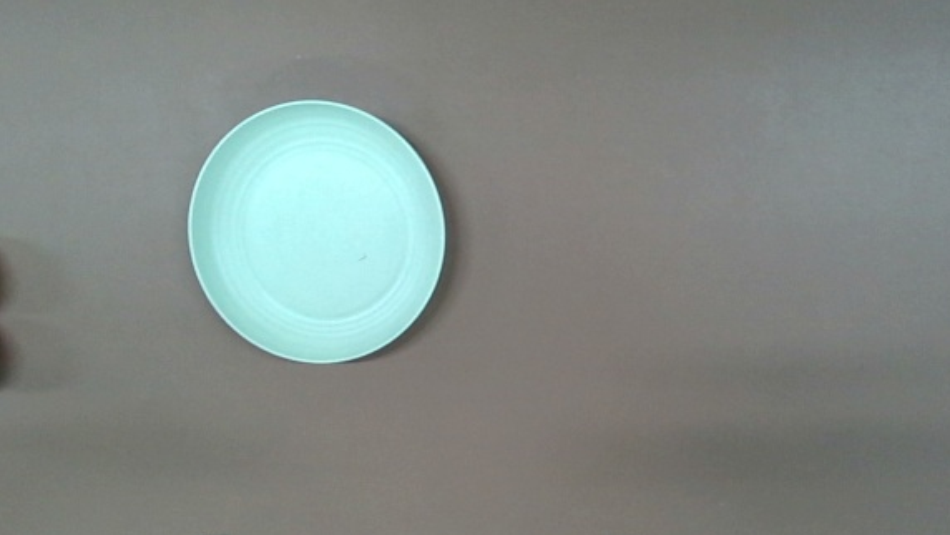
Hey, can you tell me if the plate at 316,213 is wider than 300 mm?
No.
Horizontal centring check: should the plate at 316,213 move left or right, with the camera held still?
Right.
